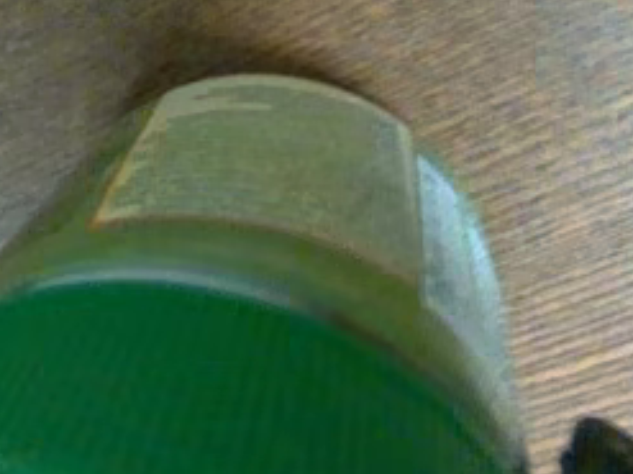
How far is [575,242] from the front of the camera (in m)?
0.13

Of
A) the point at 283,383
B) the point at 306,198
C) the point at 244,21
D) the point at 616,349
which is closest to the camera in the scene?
the point at 283,383

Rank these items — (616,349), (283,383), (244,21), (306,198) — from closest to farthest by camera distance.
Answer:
1. (283,383)
2. (306,198)
3. (244,21)
4. (616,349)

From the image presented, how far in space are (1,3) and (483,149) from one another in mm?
77

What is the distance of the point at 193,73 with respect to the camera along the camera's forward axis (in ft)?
0.41

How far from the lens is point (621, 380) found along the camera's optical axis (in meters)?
0.14

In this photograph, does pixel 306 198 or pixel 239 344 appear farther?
pixel 306 198

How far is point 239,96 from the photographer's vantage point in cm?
11.1

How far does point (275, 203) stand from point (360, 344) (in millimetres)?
20

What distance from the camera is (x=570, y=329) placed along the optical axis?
140 mm

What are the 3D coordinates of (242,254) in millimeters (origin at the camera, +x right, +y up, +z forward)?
(-7, -2, 78)

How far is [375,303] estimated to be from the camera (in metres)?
0.08

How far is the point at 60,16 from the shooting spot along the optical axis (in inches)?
4.78

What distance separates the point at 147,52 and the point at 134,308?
0.06m

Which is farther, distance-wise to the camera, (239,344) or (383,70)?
(383,70)

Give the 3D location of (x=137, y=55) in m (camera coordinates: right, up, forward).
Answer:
(-0.028, 0.028, 0.123)

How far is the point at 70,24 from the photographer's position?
122mm

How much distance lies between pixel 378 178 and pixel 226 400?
4.7 cm

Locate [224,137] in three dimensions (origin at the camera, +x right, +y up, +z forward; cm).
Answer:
(-1.1, 1.2, 10.1)

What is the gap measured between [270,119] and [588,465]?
0.05 m

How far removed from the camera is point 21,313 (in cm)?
7.3

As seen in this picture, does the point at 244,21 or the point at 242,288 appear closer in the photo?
the point at 242,288

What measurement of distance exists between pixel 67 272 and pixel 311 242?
2.4cm
